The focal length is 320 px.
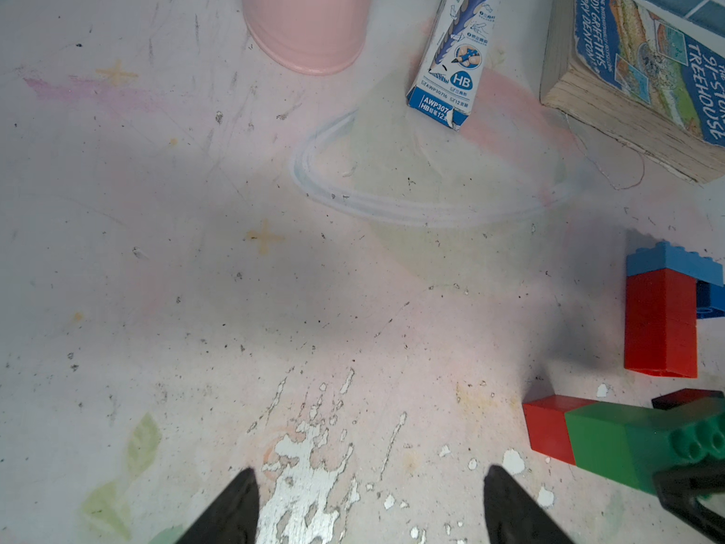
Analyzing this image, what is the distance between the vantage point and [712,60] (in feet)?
1.045

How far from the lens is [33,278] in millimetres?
188

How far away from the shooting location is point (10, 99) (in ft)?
0.682

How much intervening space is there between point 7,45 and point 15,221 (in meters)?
0.110

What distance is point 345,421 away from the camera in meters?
0.204

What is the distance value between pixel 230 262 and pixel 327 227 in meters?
0.069

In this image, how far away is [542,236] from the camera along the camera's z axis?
267mm

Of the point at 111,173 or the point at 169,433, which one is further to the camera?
the point at 111,173

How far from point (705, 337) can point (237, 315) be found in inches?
16.16

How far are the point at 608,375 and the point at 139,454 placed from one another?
340mm

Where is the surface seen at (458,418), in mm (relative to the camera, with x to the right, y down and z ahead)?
(69, 99, 219)

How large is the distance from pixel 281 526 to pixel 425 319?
0.500ft

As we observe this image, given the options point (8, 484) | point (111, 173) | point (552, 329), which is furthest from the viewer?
point (552, 329)

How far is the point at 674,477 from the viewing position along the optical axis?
0.417 ft

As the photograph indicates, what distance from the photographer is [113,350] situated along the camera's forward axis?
0.188m

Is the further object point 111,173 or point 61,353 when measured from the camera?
point 111,173

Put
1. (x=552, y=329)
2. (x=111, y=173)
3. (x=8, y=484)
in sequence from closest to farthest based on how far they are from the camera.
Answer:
1. (x=8, y=484)
2. (x=111, y=173)
3. (x=552, y=329)

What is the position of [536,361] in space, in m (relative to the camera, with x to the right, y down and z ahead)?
(0.137, 0.066, 0.241)

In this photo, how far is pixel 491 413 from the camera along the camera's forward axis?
22.4 cm

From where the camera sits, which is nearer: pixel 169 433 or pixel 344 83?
pixel 169 433

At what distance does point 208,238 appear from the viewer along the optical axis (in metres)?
0.212

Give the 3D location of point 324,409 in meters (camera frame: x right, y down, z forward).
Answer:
(-0.025, 0.085, 0.203)

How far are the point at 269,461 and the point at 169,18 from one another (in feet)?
0.962
